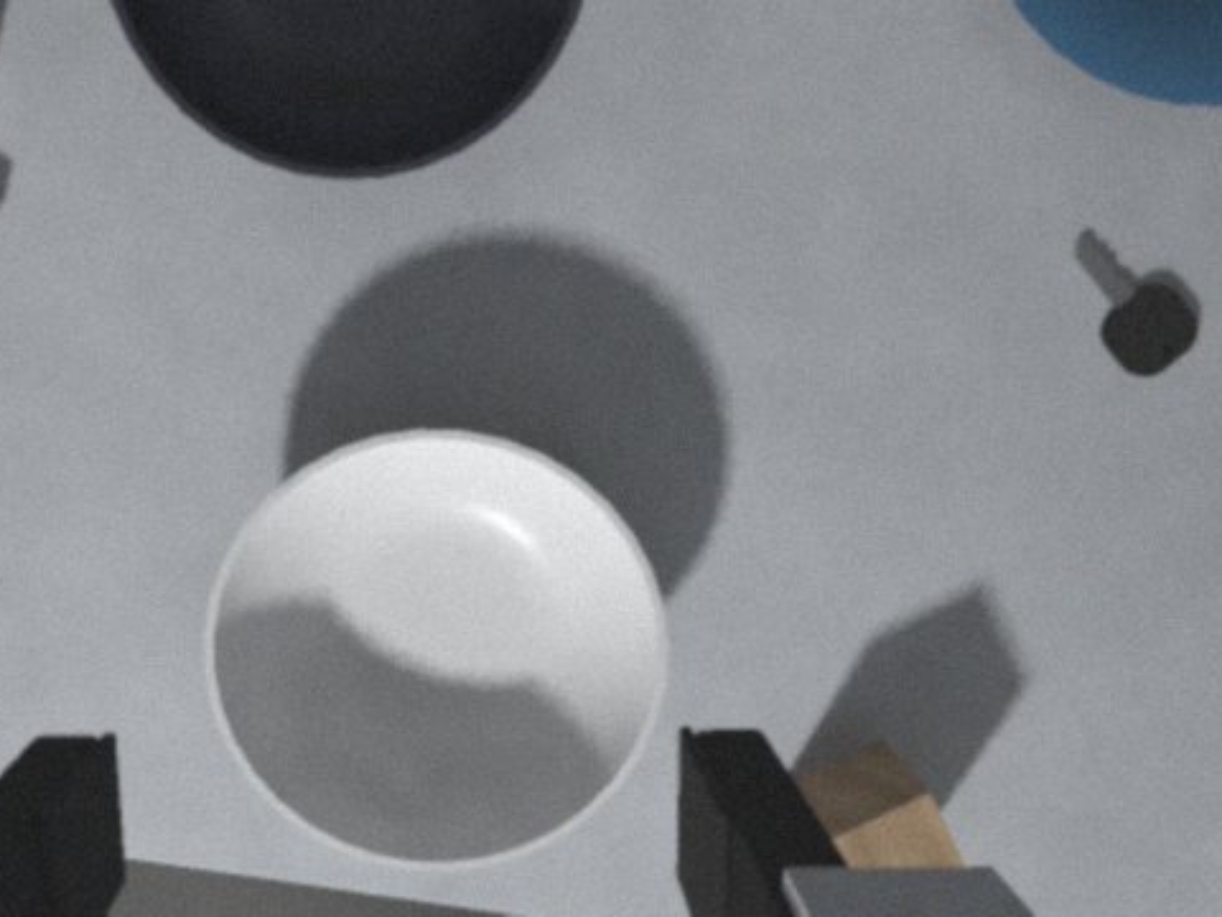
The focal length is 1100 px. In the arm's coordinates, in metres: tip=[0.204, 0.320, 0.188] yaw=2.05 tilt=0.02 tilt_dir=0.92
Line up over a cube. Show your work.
Cube: pixel (879, 811)
Where the gripper would land: (434, 470)
Error right in the picture: about 0.144 m
Error up in the picture: about -0.110 m
Picture right, in the arm's axes = (cos(yaw), sin(yaw)) = (cos(2.05), sin(2.05)) = (-0.461, 0.887)
Picture up, in the arm's axes = (-sin(yaw), cos(yaw)) = (-0.887, -0.461)
Move = error right * picture right + error up * picture up = 0.144 * (-0.461, 0.887) + (-0.110) * (-0.887, -0.461) = (0.031, 0.178) m
Goal = tip + move = (0.204, 0.320) + (0.031, 0.178) = (0.235, 0.498) m
Distance to move = sqrt(0.031^2 + 0.178^2) = 0.181 m
Lined up already (within 0.02 m)? 0.181 >= 0.02, so no
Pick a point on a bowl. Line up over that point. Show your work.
Bowl: pixel (436, 650)
Where the gripper would land: (434, 470)
Error right in the picture: about 0.000 m
Error up in the picture: about -0.067 m
Picture right, in the arm's axes = (cos(yaw), sin(yaw)) = (cos(2.05), sin(2.05)) = (-0.461, 0.887)
Picture up, in the arm's axes = (-sin(yaw), cos(yaw)) = (-0.887, -0.461)
Move = error right * picture right + error up * picture up = 0.000 * (-0.461, 0.887) + (-0.067) * (-0.887, -0.461) = (0.059, 0.031) m
Goal = tip + move = (0.204, 0.320) + (0.059, 0.031) = (0.263, 0.351) m
Distance to move = sqrt(0.059^2 + 0.031^2) = 0.067 m
Lined up already (within 0.02 m)? 0.067 >= 0.02, so no
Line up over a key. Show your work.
Key: pixel (1139, 317)
Where the gripper would land: (434, 470)
Error right in the picture: about 0.232 m
Error up in the picture: about 0.046 m
Picture right, in the arm's axes = (cos(yaw), sin(yaw)) = (cos(2.05), sin(2.05)) = (-0.461, 0.887)
Picture up, in the arm's axes = (-sin(yaw), cos(yaw)) = (-0.887, -0.461)
Move = error right * picture right + error up * picture up = 0.232 * (-0.461, 0.887) + 0.046 * (-0.887, -0.461) = (-0.148, 0.185) m
Goal = tip + move = (0.204, 0.320) + (-0.148, 0.185) = (0.056, 0.505) m
Distance to move = sqrt((-0.148)^2 + 0.185^2) = 0.237 m
Lined up already (within 0.02 m)? 0.237 >= 0.02, so no
